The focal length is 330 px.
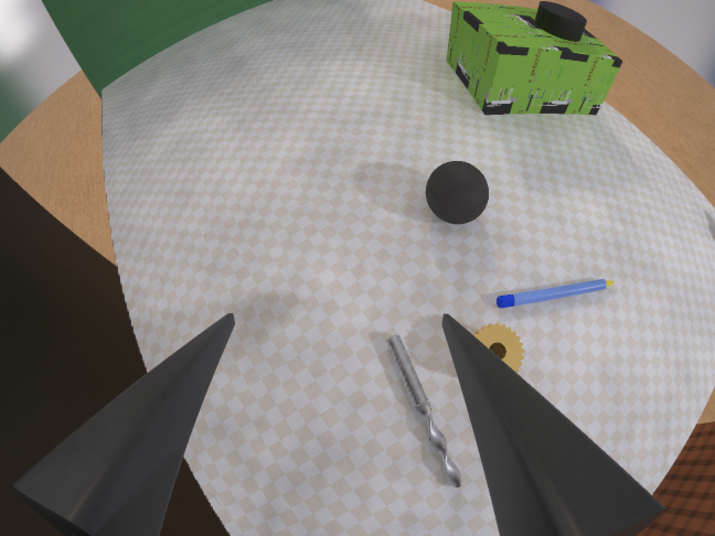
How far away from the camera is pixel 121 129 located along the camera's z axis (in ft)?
1.087

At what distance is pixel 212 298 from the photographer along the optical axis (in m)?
0.216

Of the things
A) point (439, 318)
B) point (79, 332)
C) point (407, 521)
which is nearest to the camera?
point (407, 521)

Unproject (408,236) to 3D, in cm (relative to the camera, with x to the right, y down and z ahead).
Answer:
(3.5, -2.1, 22.5)

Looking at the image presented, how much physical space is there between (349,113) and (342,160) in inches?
2.51

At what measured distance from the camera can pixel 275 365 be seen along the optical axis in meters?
0.193

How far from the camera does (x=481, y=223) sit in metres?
0.225

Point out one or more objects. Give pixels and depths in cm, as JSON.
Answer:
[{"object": "pen", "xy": [552, 292], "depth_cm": 19.0}, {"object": "box", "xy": [526, 63], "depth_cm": 22.3}, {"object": "ball", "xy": [457, 192], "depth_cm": 19.2}, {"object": "gear", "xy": [502, 343], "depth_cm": 16.5}, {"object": "cylinder", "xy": [559, 21], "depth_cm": 20.6}]

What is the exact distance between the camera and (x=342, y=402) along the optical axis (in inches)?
7.10

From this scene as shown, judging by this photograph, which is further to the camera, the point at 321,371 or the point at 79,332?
the point at 79,332

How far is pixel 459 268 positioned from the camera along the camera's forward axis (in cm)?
21.1

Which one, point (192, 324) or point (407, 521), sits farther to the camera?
point (192, 324)

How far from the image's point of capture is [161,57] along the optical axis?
16.56 inches

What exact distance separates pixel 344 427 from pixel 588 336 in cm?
16.7

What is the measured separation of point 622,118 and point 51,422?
0.811m

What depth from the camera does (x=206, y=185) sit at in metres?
0.263

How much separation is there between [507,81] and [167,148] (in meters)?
0.336

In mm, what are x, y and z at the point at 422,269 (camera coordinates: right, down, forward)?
(42, 1, 213)
